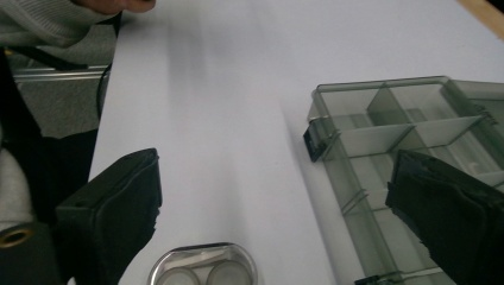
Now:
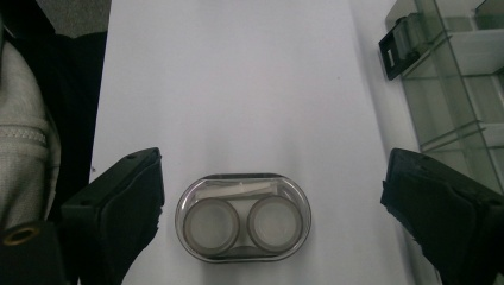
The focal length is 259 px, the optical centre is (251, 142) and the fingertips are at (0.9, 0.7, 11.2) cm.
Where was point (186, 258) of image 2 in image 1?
out of view
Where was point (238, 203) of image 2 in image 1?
[199, 270]
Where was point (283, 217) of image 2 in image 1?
[236, 279]
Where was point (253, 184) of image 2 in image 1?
[211, 252]
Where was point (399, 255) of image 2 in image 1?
out of view
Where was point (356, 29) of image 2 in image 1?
[286, 124]
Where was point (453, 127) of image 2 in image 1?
[352, 196]
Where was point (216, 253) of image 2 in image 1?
out of view
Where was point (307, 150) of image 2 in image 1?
[254, 221]
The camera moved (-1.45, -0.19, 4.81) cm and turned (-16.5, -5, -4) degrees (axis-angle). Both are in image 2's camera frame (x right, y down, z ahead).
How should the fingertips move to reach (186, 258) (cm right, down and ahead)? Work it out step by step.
In image 1: out of view, so can't triangulate
Depth by eye: about 13.3 cm
Right of the camera = (x - centre x) * depth / focal length = (186 - 251) * 13.3 / 259 = -3.3 cm
Down from the camera = (y - centre y) * depth / focal length = (258 - 142) * 13.3 / 259 = 6.0 cm
From the fingertips = (right, down, depth) - fingertips = (-3.3, 6.0, 13.3) - (0.9, 0.7, 11.2) = (-4.2, 5.3, 2.1) cm
Between the fingers? no
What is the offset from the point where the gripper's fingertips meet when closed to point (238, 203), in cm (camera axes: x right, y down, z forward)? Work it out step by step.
In image 1: (199, 270)
Lens distortion: small
Corrected for the turn = (199, 270) rotated by (16.5, 5, 4) degrees = (220, 183)
Disparity in y = 183 - 203 = -20 px
Pixels from centre = 183 - 142 = 41 px
Depth = (focal length * move down - pixels from centre * move ahead) / disparity = (259 * (-0.19) - 41 * 4.81) / (-20) = (-49.21 - 197.21) / (-20) = -246.42 / (-20) = 12.3 cm
Right of the camera = (x - centre x) * depth / focal length = (238 - 251) * 12.3 / 259 = -0.6 cm
Down from the camera = (y - centre y) * depth / focal length = (203 - 142) * 12.3 / 259 = 2.9 cm
From the fingertips = (right, down, depth) - fingertips = (-0.6, 2.9, 12.3) - (0.9, 0.7, 11.2) = (-1.5, 2.2, 1.1) cm
Between the fingers? no
